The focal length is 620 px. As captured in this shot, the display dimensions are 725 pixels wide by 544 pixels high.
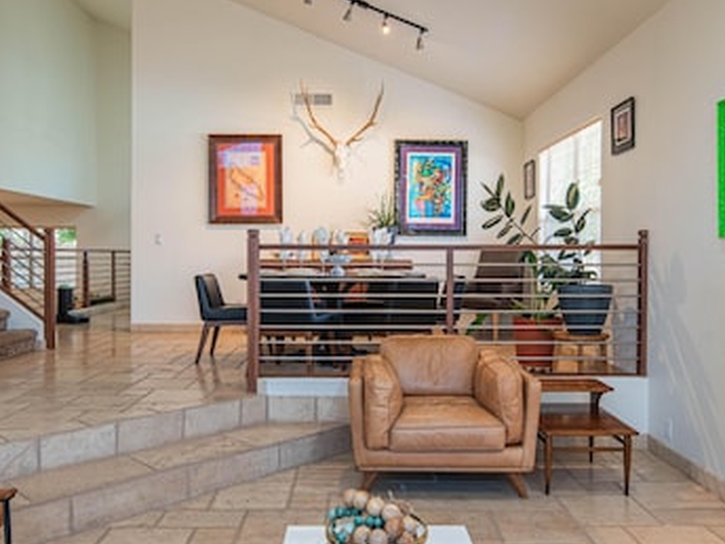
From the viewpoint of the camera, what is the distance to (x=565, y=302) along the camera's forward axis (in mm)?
4226

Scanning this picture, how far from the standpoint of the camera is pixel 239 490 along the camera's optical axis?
11.2ft

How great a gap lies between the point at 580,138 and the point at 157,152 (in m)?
4.33

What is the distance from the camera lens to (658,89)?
3.77 m

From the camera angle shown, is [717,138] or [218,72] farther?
[218,72]

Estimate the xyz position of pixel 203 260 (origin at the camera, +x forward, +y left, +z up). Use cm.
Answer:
(675, 173, 13)

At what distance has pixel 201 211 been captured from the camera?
6.74 metres

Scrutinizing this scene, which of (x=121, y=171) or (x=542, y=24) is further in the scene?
(x=121, y=171)

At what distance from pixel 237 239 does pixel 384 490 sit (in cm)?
396

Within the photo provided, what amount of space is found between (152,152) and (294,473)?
4324 millimetres

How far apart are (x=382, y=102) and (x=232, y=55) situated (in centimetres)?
170

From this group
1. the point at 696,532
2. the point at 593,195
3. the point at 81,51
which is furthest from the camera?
the point at 81,51

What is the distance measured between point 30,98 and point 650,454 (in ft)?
26.6

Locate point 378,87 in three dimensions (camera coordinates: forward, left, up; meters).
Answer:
(6.83, -0.18, 2.05)

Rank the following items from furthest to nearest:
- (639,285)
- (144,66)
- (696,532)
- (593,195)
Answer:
(144,66) > (593,195) > (639,285) > (696,532)

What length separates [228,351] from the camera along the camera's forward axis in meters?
5.82

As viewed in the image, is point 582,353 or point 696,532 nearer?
point 696,532

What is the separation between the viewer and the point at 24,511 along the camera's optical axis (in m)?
2.72

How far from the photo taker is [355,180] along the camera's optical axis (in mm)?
6866

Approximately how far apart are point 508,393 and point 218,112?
481 centimetres

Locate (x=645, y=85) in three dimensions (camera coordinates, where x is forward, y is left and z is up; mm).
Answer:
(3940, -1821, 1199)

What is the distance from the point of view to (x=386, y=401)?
10.5ft

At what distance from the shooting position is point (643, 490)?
11.2ft
